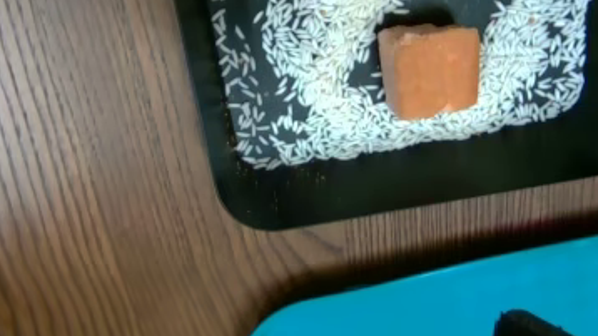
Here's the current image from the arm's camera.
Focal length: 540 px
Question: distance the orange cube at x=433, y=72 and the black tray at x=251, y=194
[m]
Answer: Best guess: 0.101 meters.

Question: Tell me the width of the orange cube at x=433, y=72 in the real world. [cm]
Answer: 3.9 centimeters, roughly.

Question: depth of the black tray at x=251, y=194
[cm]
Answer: Its depth is about 26.5 centimeters.

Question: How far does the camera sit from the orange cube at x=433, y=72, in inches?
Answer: Estimated at 8.9 inches.

